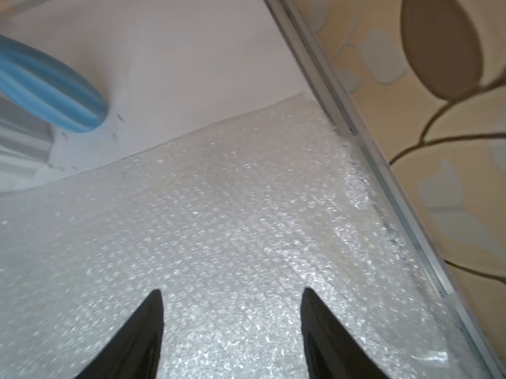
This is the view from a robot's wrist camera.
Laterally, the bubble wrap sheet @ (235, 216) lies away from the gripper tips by 0.8 cm to the right.
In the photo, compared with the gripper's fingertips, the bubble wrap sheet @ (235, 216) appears higher.
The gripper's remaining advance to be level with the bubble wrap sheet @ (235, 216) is 14.4 cm.
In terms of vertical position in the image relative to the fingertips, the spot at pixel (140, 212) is further up.
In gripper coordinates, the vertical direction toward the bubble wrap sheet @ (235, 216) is down.
